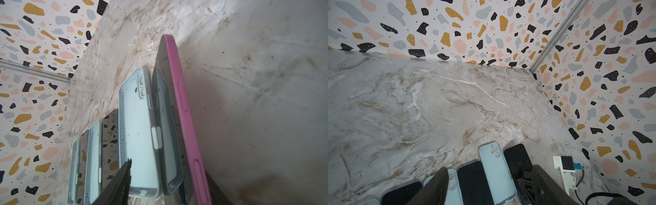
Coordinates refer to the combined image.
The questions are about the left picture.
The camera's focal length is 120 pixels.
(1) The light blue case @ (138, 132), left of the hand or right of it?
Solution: left
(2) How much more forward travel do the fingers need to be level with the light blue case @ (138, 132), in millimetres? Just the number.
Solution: 59
